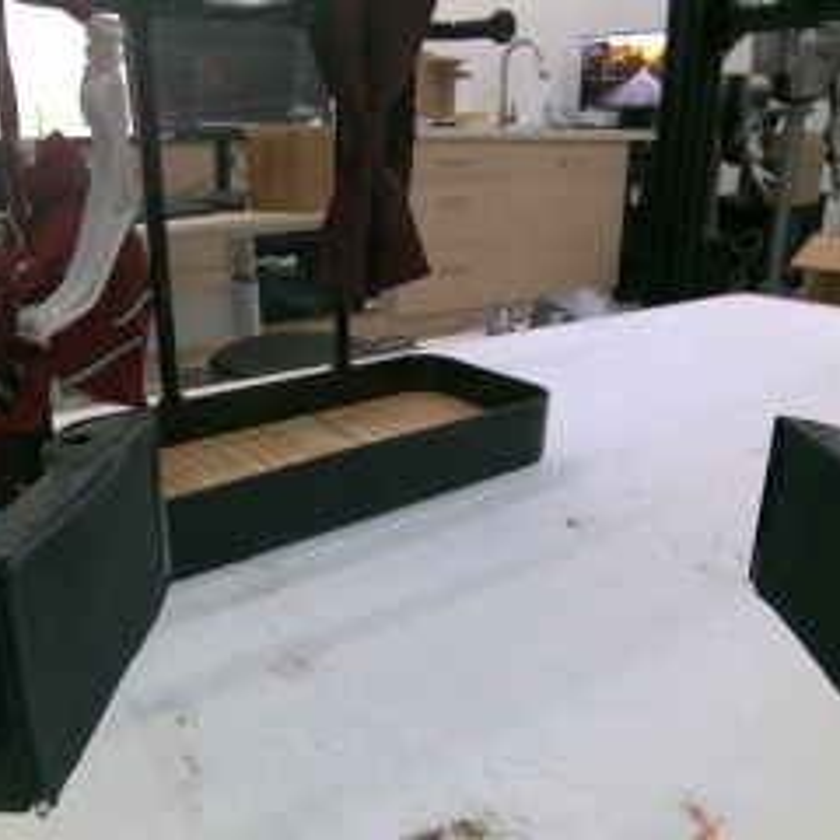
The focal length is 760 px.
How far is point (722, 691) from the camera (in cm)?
20.0
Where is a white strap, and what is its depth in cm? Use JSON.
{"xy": [110, 215], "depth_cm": 26.8}
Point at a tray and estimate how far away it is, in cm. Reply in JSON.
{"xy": [288, 432], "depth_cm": 35.8}
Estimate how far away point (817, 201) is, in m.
3.659
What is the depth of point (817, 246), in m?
2.141
